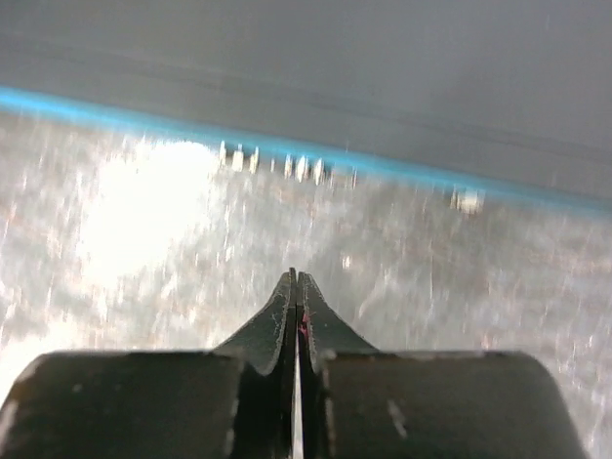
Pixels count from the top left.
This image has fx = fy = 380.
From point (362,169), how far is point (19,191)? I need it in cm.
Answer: 15.5 cm
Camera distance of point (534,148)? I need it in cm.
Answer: 13.1 cm
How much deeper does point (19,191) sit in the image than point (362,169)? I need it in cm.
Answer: 4.0 cm
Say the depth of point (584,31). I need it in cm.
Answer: 12.6 cm
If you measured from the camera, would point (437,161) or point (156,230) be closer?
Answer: point (437,161)
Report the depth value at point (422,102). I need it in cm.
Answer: 12.8 cm
